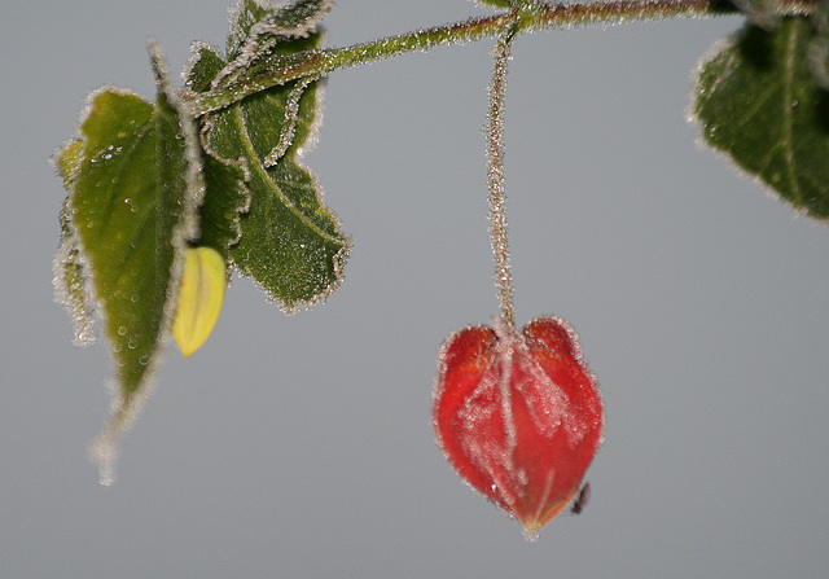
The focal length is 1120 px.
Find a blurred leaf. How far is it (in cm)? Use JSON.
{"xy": [131, 224], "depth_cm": 12.7}
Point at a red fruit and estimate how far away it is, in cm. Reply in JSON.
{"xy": [518, 416], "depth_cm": 14.5}
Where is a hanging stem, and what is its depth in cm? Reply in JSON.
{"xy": [499, 183], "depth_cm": 14.8}
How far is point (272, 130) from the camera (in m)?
0.165
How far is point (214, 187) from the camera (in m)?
0.150
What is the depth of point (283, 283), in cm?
16.6
